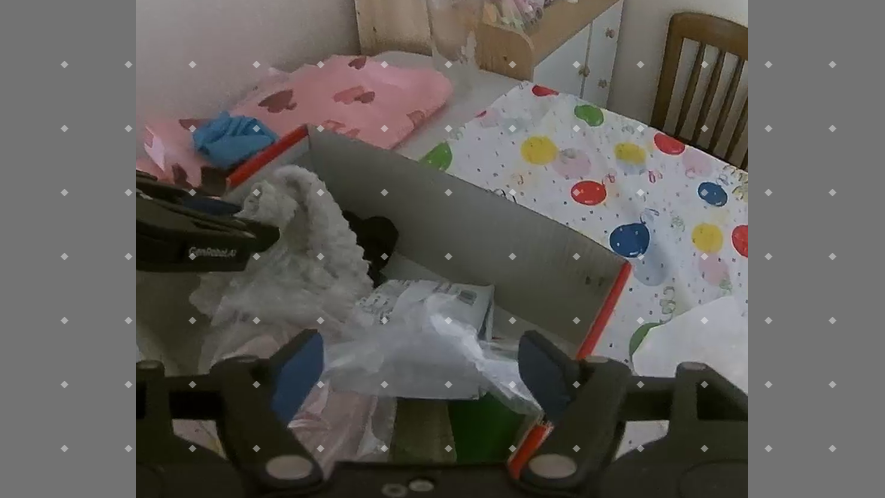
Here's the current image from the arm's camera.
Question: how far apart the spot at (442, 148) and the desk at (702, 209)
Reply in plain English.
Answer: The spot at (442, 148) and the desk at (702, 209) are 11.7 inches apart.

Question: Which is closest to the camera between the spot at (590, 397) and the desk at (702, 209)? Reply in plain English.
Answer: Looking at the spot at (590, 397) and the desk at (702, 209), what sits nearer the lens is the spot at (590, 397).

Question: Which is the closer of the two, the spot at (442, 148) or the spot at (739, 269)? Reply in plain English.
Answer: Between the spot at (442, 148) and the spot at (739, 269), the one that comes first in depth is the spot at (739, 269).

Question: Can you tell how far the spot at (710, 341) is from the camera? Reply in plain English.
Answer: The spot at (710, 341) lies at roughly 12.5 inches from the camera.

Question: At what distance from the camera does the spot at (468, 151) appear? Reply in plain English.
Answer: The estimated depth of the spot at (468, 151) from the camera is 19.1 inches.

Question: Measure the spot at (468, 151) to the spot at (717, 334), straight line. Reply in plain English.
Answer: Measured in 3D, the distance from the spot at (468, 151) to the spot at (717, 334) is 12.5 inches.

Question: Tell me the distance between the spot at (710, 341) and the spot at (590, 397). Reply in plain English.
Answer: Measured point to point, the spot at (710, 341) and the spot at (590, 397) are 12.3 inches apart.

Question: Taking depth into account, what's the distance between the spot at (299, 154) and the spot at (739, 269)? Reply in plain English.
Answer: The actual distance between the spot at (299, 154) and the spot at (739, 269) is close to 16.7 inches.

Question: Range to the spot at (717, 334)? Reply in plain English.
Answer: The camera is separated from the spot at (717, 334) by 12.7 inches.

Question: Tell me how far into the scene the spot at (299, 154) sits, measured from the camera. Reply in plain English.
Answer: The spot at (299, 154) appears at a camera distance of 14.1 inches.

